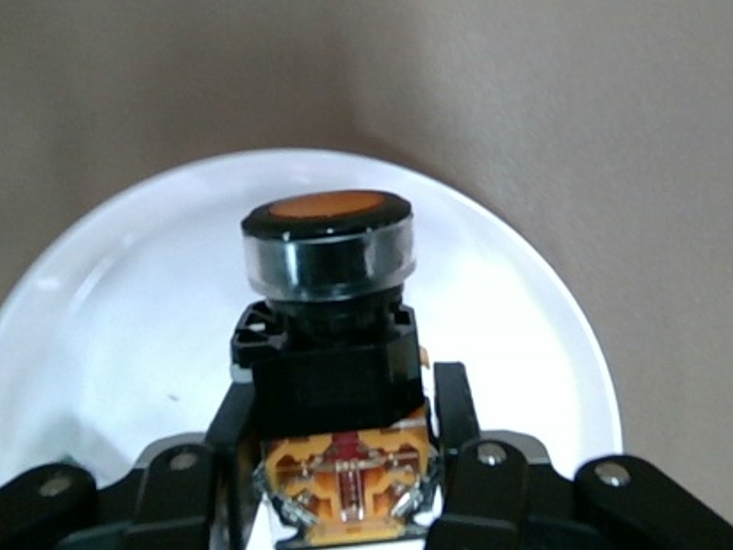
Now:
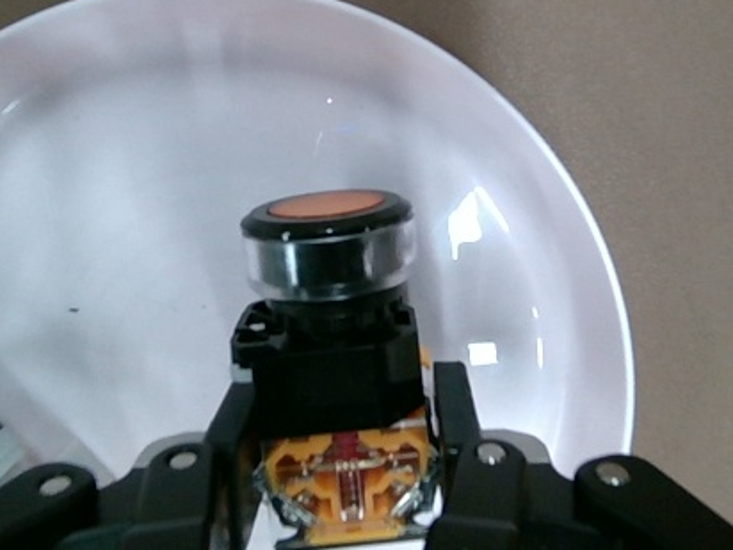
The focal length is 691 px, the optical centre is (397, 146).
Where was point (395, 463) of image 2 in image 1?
moved
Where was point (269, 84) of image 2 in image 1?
hidden
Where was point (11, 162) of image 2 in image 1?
[121, 284]
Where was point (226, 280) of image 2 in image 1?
hidden
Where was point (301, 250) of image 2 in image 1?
moved
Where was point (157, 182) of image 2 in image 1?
[238, 295]
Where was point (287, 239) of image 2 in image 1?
moved
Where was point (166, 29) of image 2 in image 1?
[244, 177]
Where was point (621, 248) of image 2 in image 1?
[606, 327]
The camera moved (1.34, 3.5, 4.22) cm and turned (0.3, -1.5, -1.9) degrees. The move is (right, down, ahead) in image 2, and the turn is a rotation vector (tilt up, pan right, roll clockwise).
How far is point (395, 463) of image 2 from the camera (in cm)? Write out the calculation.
Same point in image 1: it moved, so can't triangulate
Depth by eye ~ 12.7 cm
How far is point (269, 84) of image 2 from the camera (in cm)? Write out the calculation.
Same point in image 1: hidden, so can't triangulate
Depth by eye ~ 15.9 cm
